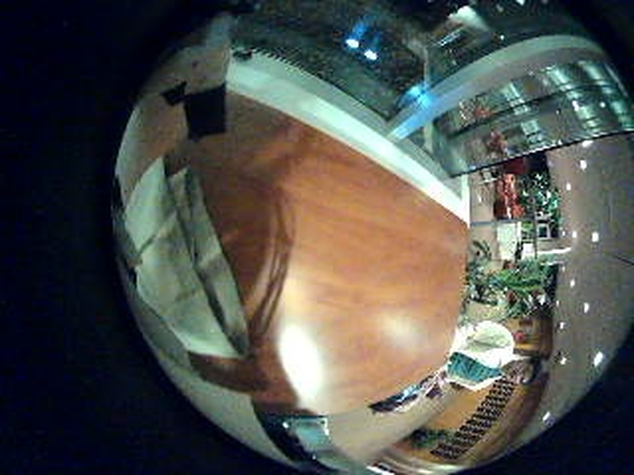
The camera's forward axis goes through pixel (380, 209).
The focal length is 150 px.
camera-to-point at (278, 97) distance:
415 mm.
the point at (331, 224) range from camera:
239 mm.
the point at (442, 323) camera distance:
386 mm.
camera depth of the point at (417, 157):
847 mm.
